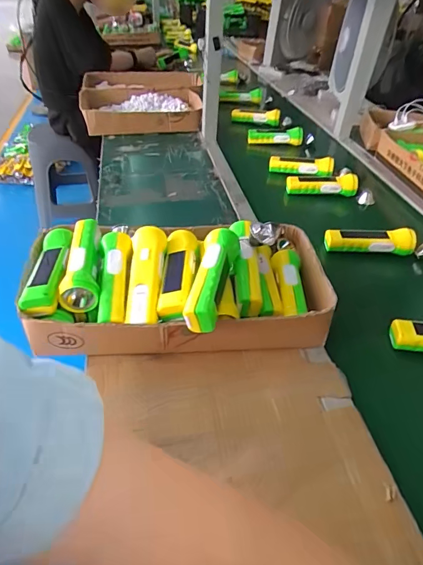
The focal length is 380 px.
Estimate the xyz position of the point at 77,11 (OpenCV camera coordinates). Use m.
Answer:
(-0.482, -0.976, 1.387)

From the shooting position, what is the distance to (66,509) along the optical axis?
184 millimetres

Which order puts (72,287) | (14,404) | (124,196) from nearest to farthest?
(14,404), (72,287), (124,196)

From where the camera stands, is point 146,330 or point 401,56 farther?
point 401,56

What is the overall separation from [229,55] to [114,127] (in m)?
1.642

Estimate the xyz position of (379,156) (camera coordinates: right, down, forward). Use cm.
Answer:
(47.2, -35.2, 107.4)

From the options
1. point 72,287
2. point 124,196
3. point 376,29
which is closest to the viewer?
point 72,287

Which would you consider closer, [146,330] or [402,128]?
[146,330]

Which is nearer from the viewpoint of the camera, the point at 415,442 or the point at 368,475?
the point at 368,475

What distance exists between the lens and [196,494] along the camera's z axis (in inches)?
9.36

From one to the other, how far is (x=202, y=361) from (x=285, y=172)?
66.2 centimetres

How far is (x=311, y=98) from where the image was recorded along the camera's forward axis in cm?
159.3

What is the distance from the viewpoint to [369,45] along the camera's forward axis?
44.71 inches

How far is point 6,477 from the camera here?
6.53 inches

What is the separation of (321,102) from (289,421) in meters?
1.485

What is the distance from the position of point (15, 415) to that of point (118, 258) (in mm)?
392

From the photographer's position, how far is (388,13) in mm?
1088

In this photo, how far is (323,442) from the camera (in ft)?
1.496

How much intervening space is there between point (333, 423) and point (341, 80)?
1.443 m

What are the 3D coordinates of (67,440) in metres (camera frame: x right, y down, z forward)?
(-0.072, 0.079, 0.192)

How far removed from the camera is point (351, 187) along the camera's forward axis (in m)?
0.906

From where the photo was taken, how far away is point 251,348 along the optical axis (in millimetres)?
545

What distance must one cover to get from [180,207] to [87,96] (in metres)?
0.674
